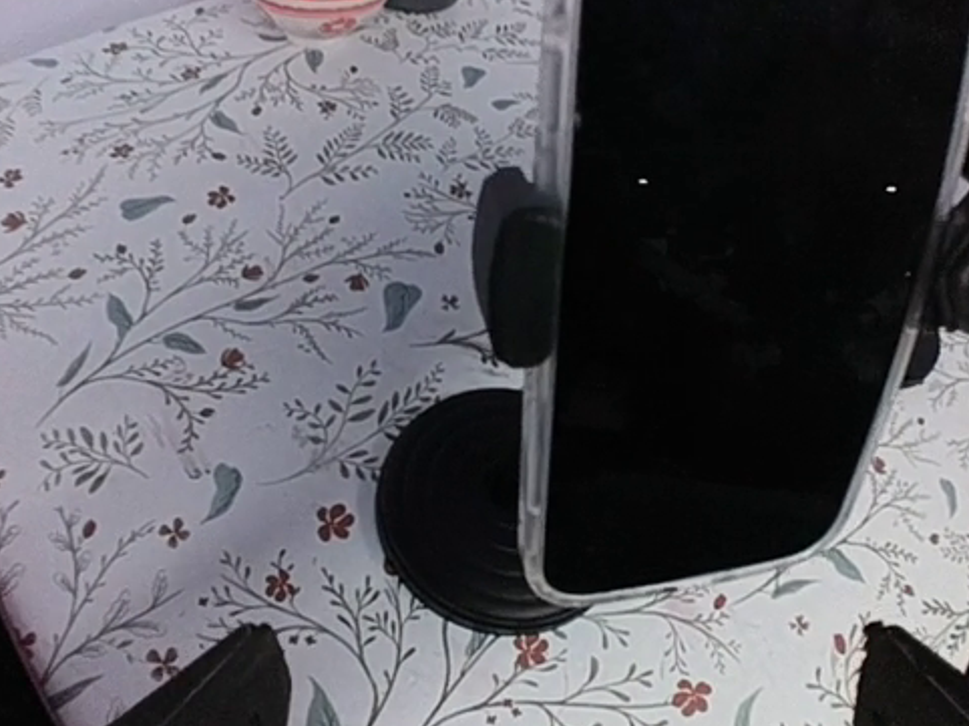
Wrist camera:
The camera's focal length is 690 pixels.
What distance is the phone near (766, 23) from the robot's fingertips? I'd put it at 3.9 inches.
